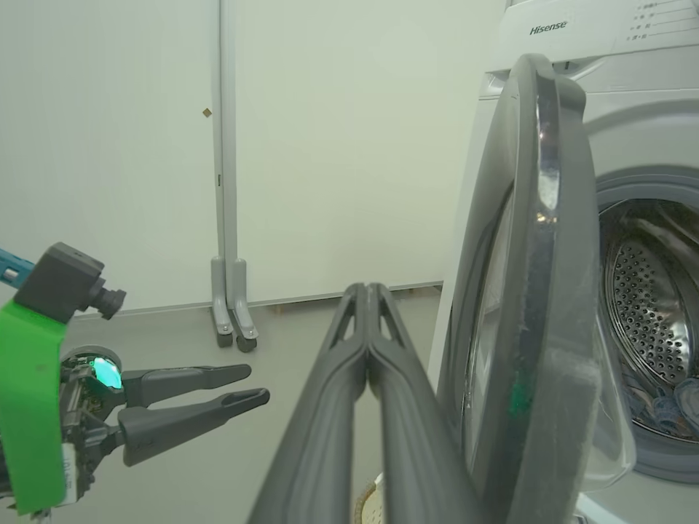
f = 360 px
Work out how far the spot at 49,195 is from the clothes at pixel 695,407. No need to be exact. Roughly 1372 millimeters.
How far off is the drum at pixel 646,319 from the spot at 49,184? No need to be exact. Roughly 1332 millimeters.
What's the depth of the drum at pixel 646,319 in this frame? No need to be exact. Roughly 530 millimeters.
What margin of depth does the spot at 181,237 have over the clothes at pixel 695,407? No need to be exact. Roughly 660 millimeters.
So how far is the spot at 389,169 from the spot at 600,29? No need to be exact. Roughly 811 millimeters.
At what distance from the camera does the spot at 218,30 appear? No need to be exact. Roughly 915 millimeters.
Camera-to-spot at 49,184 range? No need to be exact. Roughly 932 millimeters.
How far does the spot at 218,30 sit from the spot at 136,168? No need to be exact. Roughly 423 millimeters.
